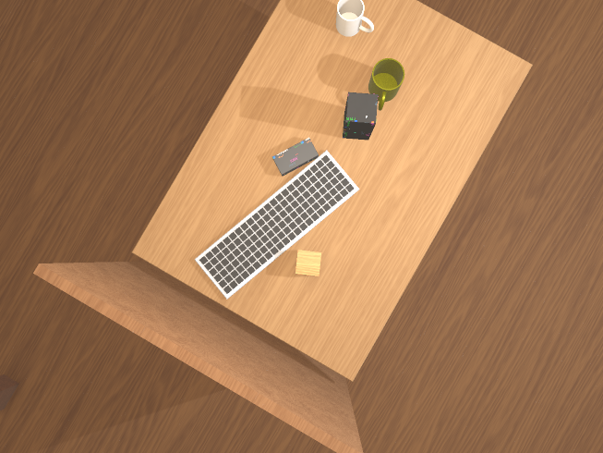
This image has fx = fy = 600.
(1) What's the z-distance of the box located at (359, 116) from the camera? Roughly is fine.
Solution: approx. 4 feet
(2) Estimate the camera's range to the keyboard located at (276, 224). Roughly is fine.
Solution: approx. 5 feet
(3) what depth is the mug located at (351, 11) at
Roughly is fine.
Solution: approx. 5 feet
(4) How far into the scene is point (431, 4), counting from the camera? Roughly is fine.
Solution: approx. 8 feet
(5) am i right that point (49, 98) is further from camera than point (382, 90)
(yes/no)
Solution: yes
